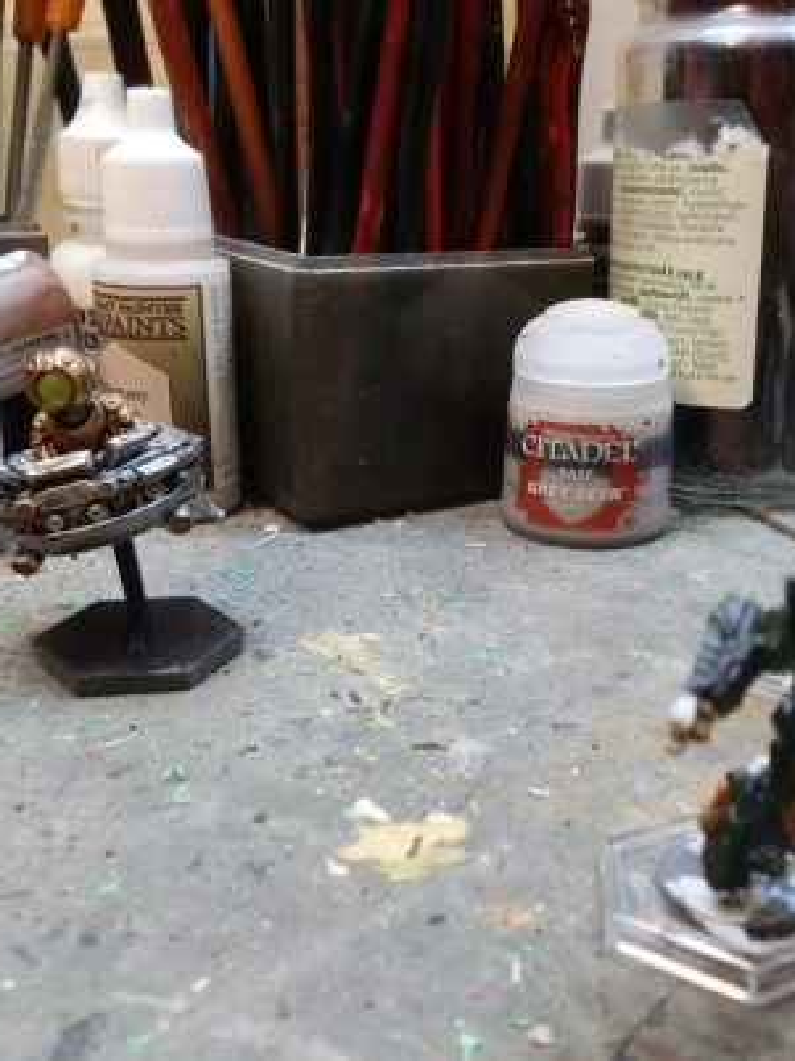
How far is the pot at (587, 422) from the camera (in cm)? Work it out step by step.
Endpoints: (587, 297), (587, 548)
Real span ~ 4.7 cm
Apparent span = 548 - 297 = 251 px
Focal length ~ 1140 px
Depth = focal length * real span / apparent span = 1140 * 4.7 / 251 = 21.3 cm
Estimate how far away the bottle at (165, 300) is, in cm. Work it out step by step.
Endpoints: (130, 90), (231, 510)
Real span ~ 8.2 cm
Apparent span = sqrt((231 - 130)**2 + (510 - 90)**2) = 432 px
Depth = focal length * real span / apparent span = 1140 * 8.2 / 432 = 21.6 cm
